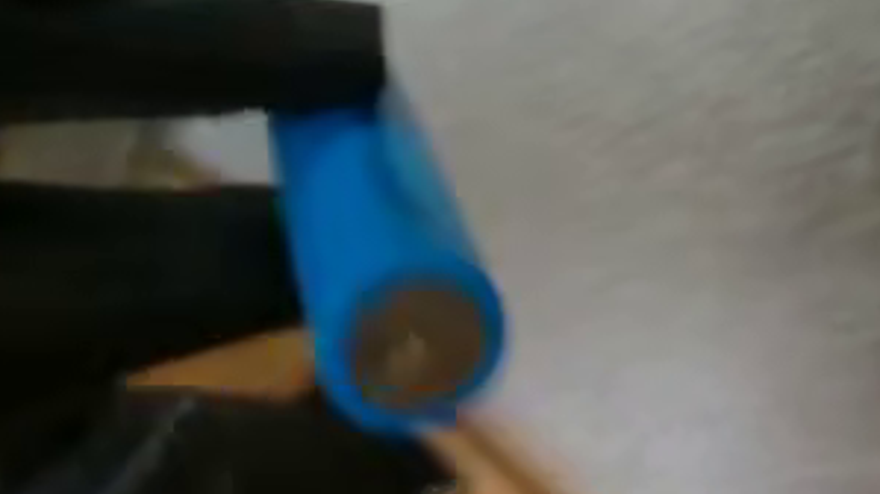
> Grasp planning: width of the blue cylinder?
It's about 0.018 metres across.
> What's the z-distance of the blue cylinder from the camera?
Approximately 0.165 metres.
